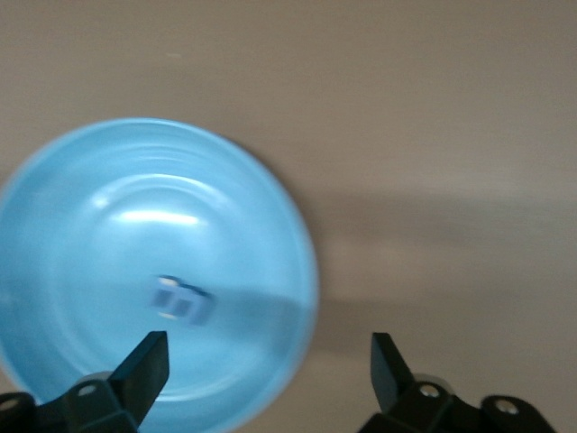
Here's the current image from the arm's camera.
Give me the depth of the blue plate seen at <107, 181>. Report lengths in cm. Reply in plain English.

The camera is 22.1 centimeters from the blue plate seen at <107, 181>.

Whats the length of the small blue letter seen at <181, 299>
Report lengths in cm. Reply in plain English.

Roughly 3.8 centimeters.

Tell me if the small blue letter seen at <181, 299> would slide into a 1 centimeter opening without touching the sides. True or false?

False

Say how far the small blue letter seen at <181, 299> is from the blue plate seen at <107, 181>. Report lengths in cm. Reply in plain English.

It's about 8.9 centimeters.

